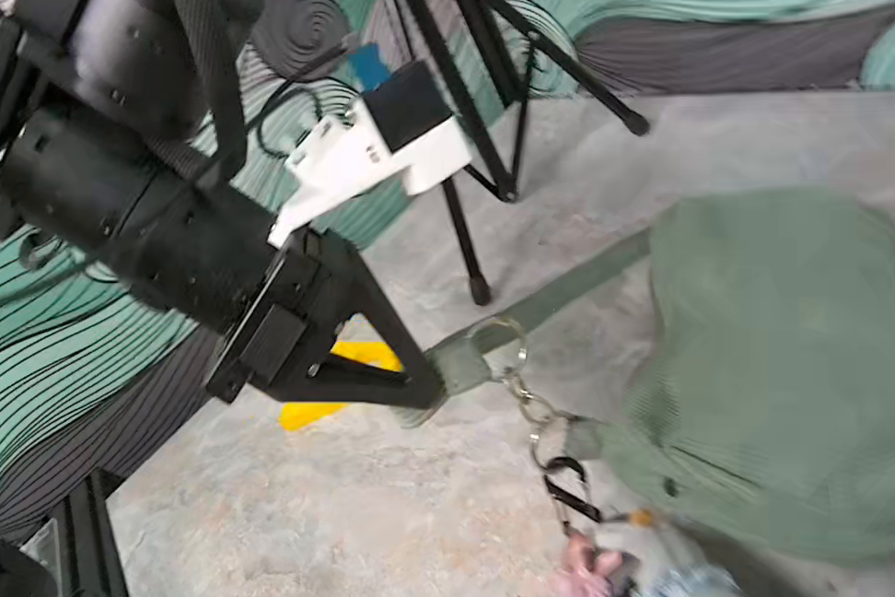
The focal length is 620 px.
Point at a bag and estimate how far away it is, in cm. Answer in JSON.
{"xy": [789, 431], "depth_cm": 33.5}
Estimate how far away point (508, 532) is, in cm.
38.1
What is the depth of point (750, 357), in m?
0.38
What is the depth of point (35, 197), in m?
0.24
